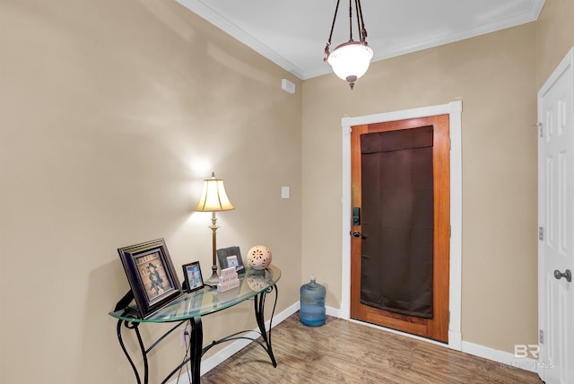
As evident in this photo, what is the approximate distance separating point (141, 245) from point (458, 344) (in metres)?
2.58

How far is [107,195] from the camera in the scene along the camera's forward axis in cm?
158

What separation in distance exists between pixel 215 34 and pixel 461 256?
2.69m

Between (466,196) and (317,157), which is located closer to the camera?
(466,196)

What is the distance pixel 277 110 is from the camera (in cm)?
291

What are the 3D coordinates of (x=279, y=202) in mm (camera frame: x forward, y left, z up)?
(2924, 77, -105)

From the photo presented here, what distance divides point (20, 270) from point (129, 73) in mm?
1148

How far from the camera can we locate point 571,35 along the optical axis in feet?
4.98

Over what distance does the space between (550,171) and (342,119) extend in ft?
5.64

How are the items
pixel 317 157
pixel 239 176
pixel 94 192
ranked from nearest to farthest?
pixel 94 192 → pixel 239 176 → pixel 317 157

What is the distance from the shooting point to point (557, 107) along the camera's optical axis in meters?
1.75

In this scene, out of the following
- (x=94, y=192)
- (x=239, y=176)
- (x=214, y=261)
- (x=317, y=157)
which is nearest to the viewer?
(x=94, y=192)

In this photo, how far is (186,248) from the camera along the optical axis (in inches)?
79.0

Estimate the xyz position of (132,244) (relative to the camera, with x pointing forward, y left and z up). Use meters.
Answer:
(1.69, 0.91, -0.31)

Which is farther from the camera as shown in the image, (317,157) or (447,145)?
(317,157)

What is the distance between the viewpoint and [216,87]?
2242 millimetres

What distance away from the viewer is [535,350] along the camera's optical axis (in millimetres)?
2154

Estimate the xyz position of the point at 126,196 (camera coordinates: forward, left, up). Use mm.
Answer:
(1668, 928, -29)

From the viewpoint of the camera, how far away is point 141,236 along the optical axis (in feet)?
5.69

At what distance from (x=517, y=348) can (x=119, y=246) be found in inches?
115

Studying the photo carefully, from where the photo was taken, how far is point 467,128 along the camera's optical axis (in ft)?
7.88

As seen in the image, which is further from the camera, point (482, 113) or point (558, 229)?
point (482, 113)

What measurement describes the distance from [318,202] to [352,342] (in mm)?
1385
